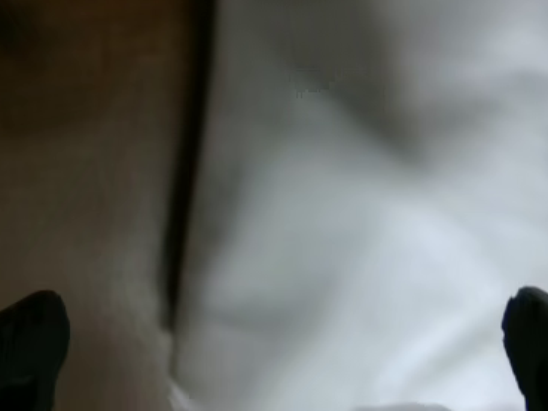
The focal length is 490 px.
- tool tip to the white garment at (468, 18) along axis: 10.8 cm.
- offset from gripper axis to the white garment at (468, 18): 6.7 cm right, 3.6 cm up.
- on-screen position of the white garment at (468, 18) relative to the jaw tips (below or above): Above.
